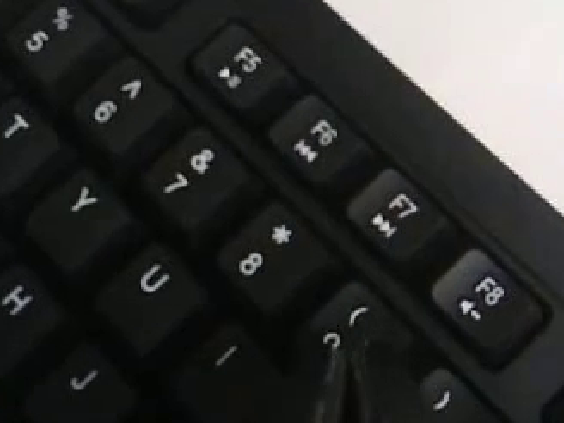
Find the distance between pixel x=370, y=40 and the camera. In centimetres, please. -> 16.3 centimetres from the camera.
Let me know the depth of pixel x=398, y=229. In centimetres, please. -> That's 13.8 centimetres.
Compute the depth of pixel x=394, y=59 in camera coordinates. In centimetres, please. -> The camera is 16.1 centimetres from pixel x=394, y=59.
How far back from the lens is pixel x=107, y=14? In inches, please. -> 6.2 inches.
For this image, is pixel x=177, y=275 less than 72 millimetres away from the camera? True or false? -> false
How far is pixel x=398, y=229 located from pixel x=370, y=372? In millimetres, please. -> Around 39 millimetres, point to point.
